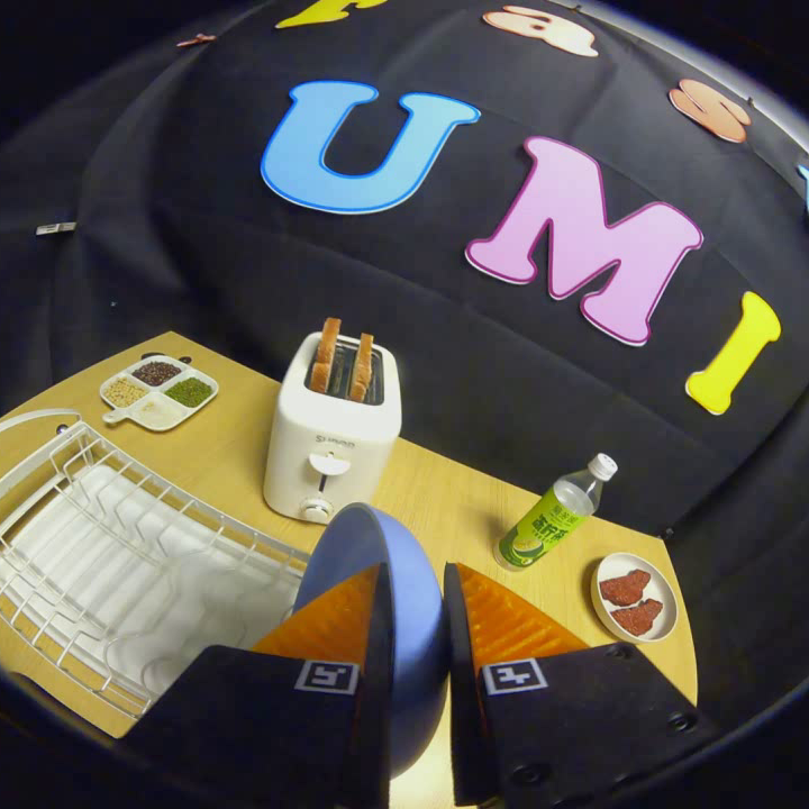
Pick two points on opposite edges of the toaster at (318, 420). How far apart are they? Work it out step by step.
Physical size ≈ 11.8 cm
Edges: (276, 403), (392, 451)
Size in pixels = √((392 - 276)² + (451 - 403)²) = 126 px
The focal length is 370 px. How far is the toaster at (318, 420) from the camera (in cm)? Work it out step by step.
Depth = focal length × physical size / size in pixels = 370 × 11.8 / 126 = 34.7 cm
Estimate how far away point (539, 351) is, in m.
0.569
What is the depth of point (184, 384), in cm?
47.8
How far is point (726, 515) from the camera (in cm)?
69.0
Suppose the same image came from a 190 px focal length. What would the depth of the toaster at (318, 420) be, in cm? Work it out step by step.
Depth = focal length × physical size / size in pixels = 190 × 11.8 / 126 = 17.8 cm
